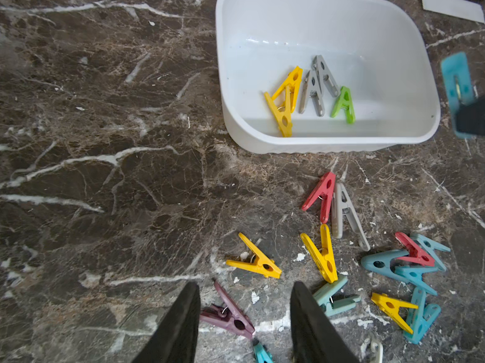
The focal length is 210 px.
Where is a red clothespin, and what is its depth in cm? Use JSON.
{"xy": [322, 191], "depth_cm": 23.7}
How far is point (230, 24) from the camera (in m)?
0.225
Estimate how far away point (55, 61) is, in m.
0.207
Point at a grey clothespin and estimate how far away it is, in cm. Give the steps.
Pixel: (320, 67)
Endpoints: (315, 57), (335, 96)
Span in pixels = √((335 - 315)² + (96 - 57)²) = 44 px
Real span ≈ 5.4 cm
Depth = focal length · real span / span in pixels = 210 · 5.4 / 44 = 25.8 cm
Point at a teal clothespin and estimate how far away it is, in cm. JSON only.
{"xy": [333, 307], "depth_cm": 21.5}
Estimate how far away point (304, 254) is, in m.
0.230
